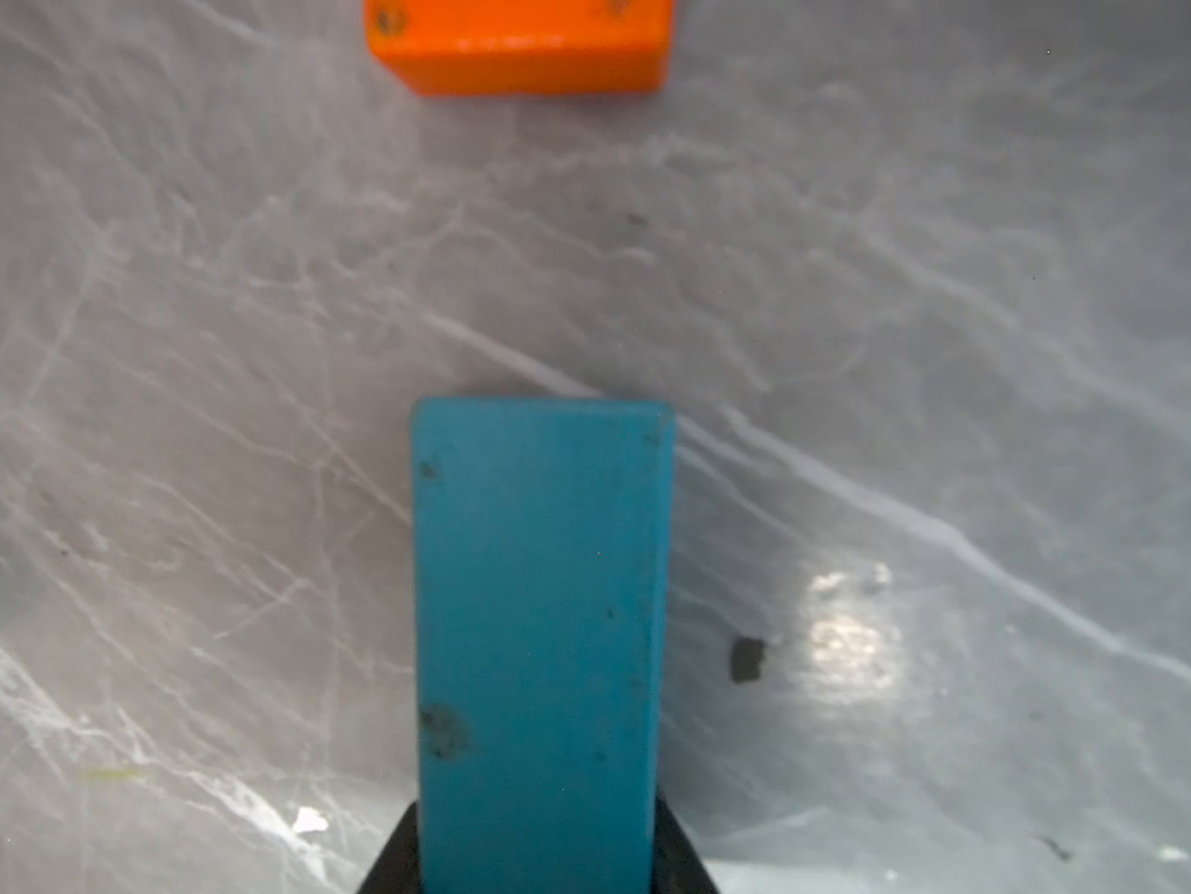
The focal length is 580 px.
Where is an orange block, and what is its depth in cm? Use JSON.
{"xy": [455, 45], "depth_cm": 5.5}
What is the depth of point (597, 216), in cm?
6.9
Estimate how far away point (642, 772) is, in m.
0.07
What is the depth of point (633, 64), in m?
0.06
